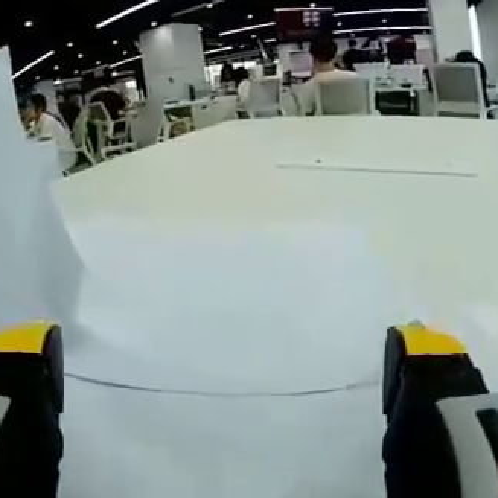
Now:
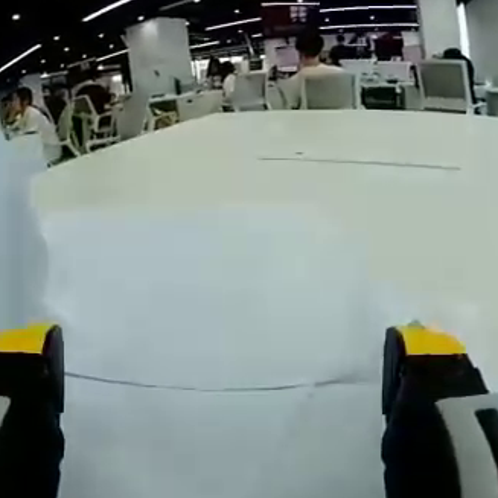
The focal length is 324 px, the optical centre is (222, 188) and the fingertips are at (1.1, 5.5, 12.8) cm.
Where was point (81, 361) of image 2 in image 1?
[97, 367]
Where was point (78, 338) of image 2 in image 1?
[101, 345]
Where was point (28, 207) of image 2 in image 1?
[59, 217]
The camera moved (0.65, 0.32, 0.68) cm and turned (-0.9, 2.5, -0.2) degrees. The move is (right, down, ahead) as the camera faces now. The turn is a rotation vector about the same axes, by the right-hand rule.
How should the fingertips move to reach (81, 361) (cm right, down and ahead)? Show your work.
Match in image 1: (97, 367)
Lens distortion: too large to triangulate
Estimated depth ≈ 13.8 cm
Right of the camera ≈ -7.3 cm
Down from the camera ≈ 8.9 cm
From the fingertips = (right, down, depth) − fingertips = (-7.3, 8.9, 13.8) − (1.1, 5.5, 12.8) = (-8.4, 3.4, 1.0) cm
If I closed now, would that point be between the fingertips? no
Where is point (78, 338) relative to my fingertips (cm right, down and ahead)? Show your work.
Match in image 1: (101, 345)
Lens distortion: too large to triangulate
Estimated depth ≈ 15.5 cm
Right of the camera ≈ -8.1 cm
Down from the camera ≈ 8.5 cm
From the fingertips = (right, down, depth) − fingertips = (-8.1, 8.5, 15.5) − (1.1, 5.5, 12.8) = (-9.2, 3.0, 2.7) cm
If I closed now, would that point be between the fingertips? no
